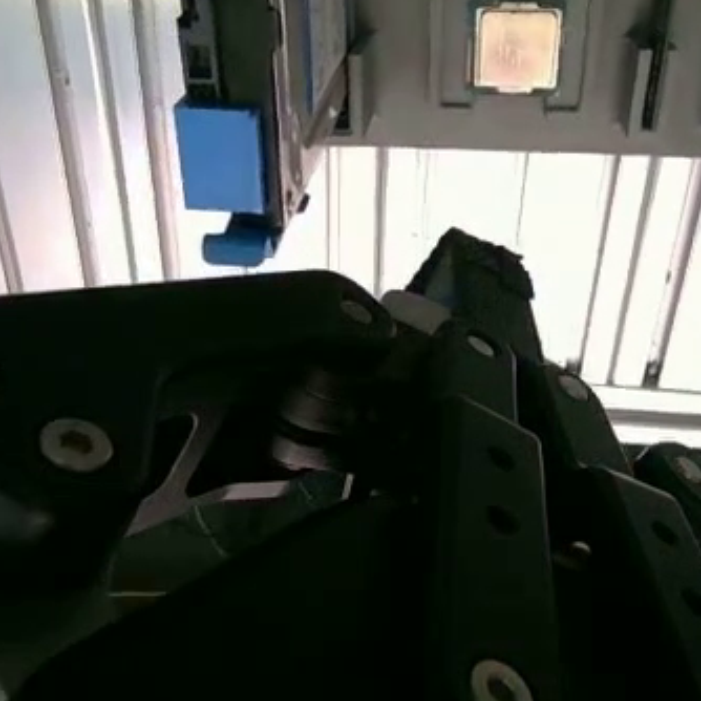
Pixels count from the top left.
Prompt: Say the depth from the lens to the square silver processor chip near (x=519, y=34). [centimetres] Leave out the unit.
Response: 31.6

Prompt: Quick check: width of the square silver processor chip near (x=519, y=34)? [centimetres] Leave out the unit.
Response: 3.2

